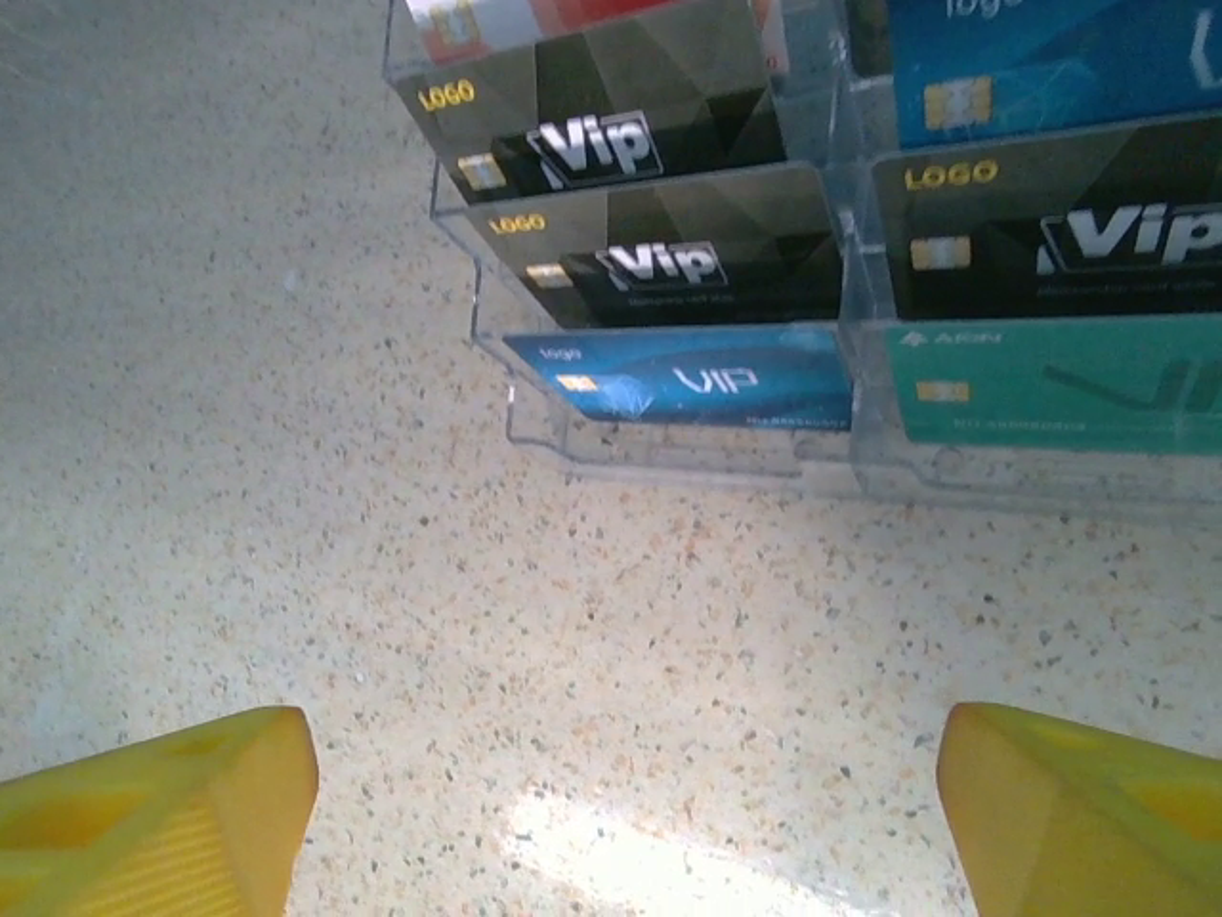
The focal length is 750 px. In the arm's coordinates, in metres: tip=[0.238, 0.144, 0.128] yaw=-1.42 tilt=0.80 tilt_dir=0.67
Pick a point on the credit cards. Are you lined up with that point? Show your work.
Credit cards: pixel (659, 268)
Going straight down, the gripper lands at: (833, 681)
Gap right in the image ≈ -0.023 m
Gap up in the image ≈ 0.100 m
Image right, in the arm's axes = (cos(yaw), sin(yaw)) = (cos(-1.42), sin(-1.42)) = (0.150, -0.989)
Image up, in the arm's axes = (-sin(yaw), cos(yaw)) = (0.989, 0.150)
Move = gap right · image right + gap up · image up = -0.023 · (0.150, -0.989) + 0.100 · (0.989, 0.150) = (0.095, 0.038) m
New position = tip + move = (0.238, 0.144) + (0.095, 0.038) = (0.333, 0.182) m
Distance to move = √(0.095² + 0.038²) = 0.102 m
Lined up (within 0.02 m)? 0.102 ≥ 0.02, so no
